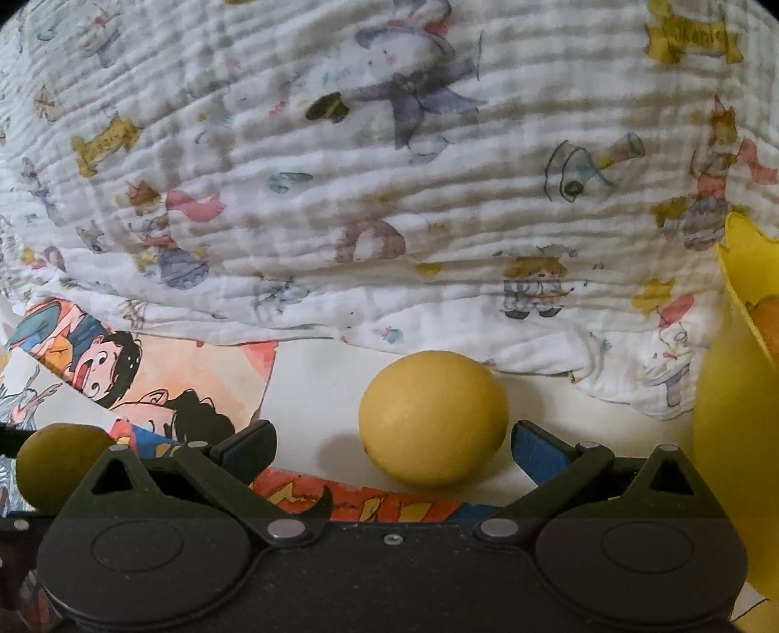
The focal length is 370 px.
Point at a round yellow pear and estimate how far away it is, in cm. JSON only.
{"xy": [434, 412], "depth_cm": 12.7}
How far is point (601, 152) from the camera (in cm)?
11.8
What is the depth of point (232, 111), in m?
0.132
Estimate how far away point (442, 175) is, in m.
0.142
